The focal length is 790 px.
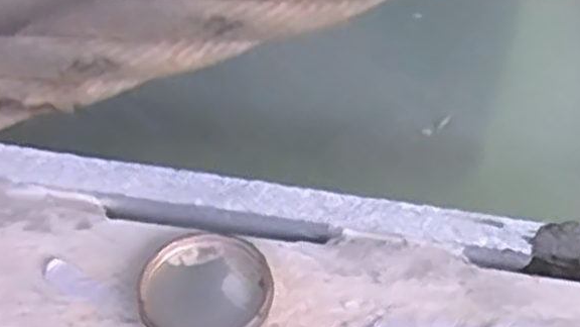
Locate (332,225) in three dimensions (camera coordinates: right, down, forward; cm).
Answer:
(3.1, 4.5, 56.6)

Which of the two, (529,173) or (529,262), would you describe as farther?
(529,173)

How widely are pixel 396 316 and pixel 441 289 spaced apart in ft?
0.122

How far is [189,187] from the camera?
57.6cm

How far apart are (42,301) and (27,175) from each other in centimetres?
11.4

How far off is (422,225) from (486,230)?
0.146ft

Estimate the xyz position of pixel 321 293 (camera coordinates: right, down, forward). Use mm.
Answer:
(21, 87, 527)

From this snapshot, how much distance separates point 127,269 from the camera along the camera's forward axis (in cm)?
54.3

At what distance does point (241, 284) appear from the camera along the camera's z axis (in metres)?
0.531

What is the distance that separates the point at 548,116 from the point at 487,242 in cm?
98.0

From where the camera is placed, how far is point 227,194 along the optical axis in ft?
1.879

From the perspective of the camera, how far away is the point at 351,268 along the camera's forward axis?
54.2 centimetres

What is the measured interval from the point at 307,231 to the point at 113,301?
145 mm

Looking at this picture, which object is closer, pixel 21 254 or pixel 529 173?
pixel 21 254

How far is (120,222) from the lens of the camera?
1.902 feet

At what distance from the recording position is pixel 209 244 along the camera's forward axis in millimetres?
551

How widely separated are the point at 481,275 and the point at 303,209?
132mm

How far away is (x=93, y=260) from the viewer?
1.805 feet

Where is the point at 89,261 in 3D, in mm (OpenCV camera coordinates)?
(-139, 68, 548)

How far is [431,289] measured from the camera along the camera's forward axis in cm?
52.6
